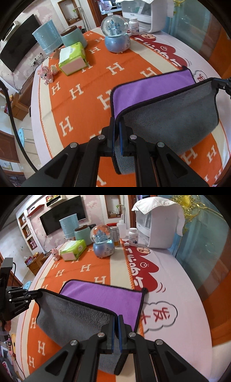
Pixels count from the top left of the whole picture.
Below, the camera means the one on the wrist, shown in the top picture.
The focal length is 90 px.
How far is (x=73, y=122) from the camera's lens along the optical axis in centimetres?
22.6

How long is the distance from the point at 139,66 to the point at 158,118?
0.19 metres

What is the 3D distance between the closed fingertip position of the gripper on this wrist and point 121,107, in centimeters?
8.5

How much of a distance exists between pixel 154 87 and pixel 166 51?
213 mm

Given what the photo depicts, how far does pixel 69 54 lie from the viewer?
0.897 ft

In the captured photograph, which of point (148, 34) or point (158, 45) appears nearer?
point (158, 45)

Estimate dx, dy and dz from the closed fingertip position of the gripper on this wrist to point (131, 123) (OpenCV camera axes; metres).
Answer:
(0.027, 0.008, 0.009)

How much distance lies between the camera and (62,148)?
195 millimetres

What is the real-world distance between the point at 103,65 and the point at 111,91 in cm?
12.4

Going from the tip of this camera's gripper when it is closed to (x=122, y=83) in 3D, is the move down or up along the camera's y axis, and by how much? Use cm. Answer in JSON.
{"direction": "up", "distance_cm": 7.3}

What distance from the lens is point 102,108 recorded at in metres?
0.23

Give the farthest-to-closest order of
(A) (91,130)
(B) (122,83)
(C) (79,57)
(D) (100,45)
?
(D) (100,45)
(C) (79,57)
(B) (122,83)
(A) (91,130)

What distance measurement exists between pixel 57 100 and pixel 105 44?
0.28 meters

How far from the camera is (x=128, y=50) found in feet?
1.05

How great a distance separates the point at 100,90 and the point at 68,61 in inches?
6.40

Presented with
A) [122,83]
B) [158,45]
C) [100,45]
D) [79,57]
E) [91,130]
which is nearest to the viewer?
[91,130]

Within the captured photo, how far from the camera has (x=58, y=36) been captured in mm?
326

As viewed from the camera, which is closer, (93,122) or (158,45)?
(93,122)

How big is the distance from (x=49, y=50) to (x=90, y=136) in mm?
487

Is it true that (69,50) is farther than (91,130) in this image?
Yes

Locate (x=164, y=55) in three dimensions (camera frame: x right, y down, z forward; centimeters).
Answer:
(19.8, -16.8, 28.3)

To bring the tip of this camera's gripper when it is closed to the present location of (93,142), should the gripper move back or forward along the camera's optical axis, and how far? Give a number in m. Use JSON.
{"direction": "back", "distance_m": 0.061}

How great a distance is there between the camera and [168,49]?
0.30 meters

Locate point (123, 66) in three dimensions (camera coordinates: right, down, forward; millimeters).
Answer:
(30, -101, 281)

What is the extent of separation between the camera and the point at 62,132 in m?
0.22

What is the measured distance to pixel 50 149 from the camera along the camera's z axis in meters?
0.20

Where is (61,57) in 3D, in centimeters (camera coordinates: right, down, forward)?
(-20.9, -15.9, 27.7)
